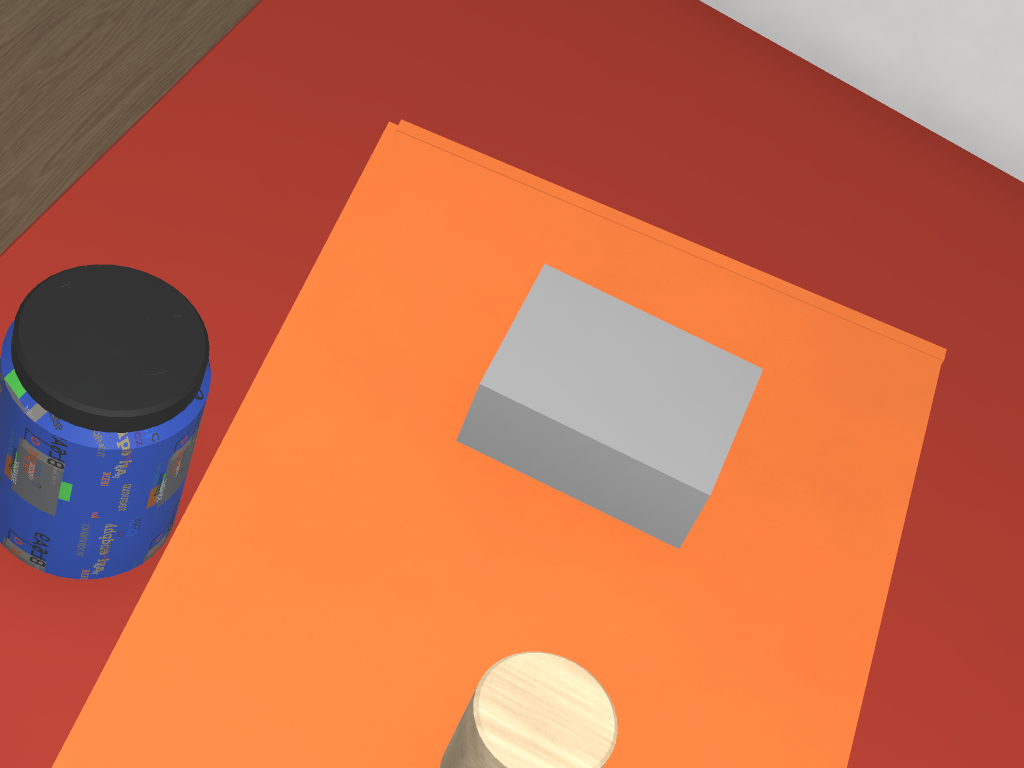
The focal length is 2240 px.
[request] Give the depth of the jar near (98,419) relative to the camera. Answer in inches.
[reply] around 36.5 inches
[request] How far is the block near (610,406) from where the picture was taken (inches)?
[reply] around 26.9 inches
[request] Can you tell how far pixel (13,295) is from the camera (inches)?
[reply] around 43.7 inches
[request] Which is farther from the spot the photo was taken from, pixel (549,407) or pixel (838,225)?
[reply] pixel (838,225)
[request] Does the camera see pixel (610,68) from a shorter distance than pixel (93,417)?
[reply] no
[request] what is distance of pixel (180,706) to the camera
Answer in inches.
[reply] around 24.2 inches
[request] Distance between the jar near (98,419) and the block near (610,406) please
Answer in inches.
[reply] around 12.5 inches
